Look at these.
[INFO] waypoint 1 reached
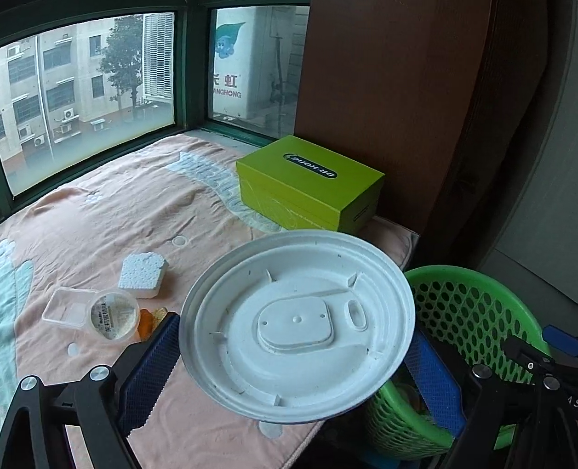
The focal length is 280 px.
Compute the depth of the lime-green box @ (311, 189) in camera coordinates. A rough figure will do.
Seen from the camera, the lime-green box @ (311, 189) lies at a depth of 40 cm.

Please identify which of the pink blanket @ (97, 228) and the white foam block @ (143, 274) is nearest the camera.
In this photo, of the pink blanket @ (97, 228) and the white foam block @ (143, 274), the one closer to the camera is the white foam block.

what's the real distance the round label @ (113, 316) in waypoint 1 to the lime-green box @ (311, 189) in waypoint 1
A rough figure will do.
The round label @ (113, 316) in waypoint 1 and the lime-green box @ (311, 189) in waypoint 1 are 31 cm apart.

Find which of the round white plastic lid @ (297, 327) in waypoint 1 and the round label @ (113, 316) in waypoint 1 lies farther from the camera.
Of the round white plastic lid @ (297, 327) in waypoint 1 and the round label @ (113, 316) in waypoint 1, the more remote from the camera is the round label.

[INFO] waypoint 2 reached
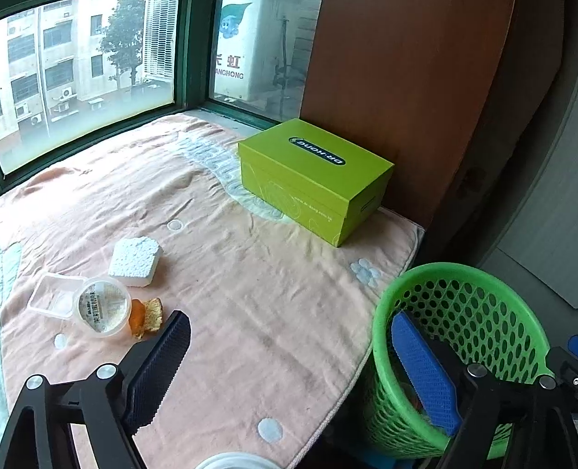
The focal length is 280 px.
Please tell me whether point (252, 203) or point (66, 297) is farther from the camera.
When point (252, 203) and point (66, 297) are compared by camera distance, the farther is point (252, 203).

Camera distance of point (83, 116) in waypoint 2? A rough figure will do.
Looking through the camera, point (83, 116) in waypoint 2 is about 54 cm away.

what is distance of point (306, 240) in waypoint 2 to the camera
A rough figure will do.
From where the picture was taken, point (306, 240) in waypoint 2 is about 40 cm away.

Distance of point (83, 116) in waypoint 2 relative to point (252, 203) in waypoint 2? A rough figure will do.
The Euclidean distance from point (252, 203) in waypoint 2 to point (83, 116) in waypoint 2 measures 54 cm.

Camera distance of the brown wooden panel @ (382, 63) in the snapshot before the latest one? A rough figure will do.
Measured from the camera, the brown wooden panel @ (382, 63) in the snapshot before the latest one is 37 cm away.

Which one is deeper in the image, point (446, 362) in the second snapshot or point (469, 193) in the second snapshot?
Out of point (469, 193) in the second snapshot and point (446, 362) in the second snapshot, the one further from the camera is point (469, 193) in the second snapshot.

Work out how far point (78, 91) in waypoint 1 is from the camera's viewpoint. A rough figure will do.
Seen from the camera, point (78, 91) in waypoint 1 lies at a depth of 50 cm.

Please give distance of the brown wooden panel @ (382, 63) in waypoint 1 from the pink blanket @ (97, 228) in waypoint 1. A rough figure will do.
The brown wooden panel @ (382, 63) in waypoint 1 and the pink blanket @ (97, 228) in waypoint 1 sit about 56 cm from each other.

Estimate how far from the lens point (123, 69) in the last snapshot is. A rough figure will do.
The distance from the camera to point (123, 69) in the last snapshot is 56 cm.

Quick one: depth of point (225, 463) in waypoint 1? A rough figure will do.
The z-distance from the camera to point (225, 463) in waypoint 1 is 19 cm.

